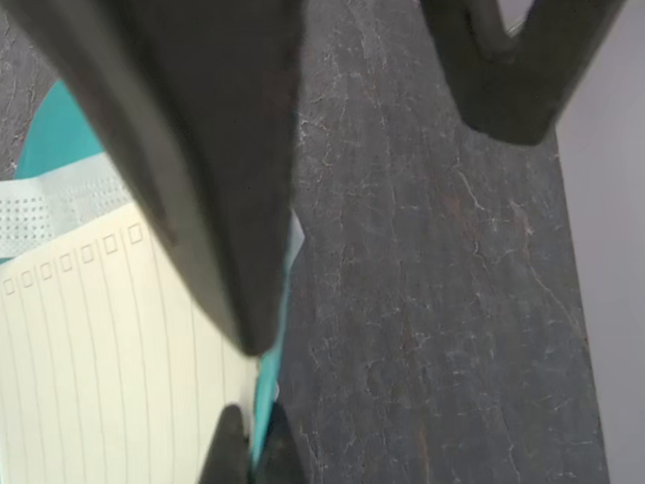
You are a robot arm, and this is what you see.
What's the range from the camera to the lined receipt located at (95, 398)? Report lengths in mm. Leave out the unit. 129
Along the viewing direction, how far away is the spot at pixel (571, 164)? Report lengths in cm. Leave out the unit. 57.8
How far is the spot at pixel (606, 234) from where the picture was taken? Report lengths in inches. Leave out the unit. 21.0
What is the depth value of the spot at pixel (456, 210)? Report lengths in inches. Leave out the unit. 19.4
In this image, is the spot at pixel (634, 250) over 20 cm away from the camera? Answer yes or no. yes
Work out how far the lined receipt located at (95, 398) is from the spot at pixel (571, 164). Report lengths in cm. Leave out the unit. 56.0
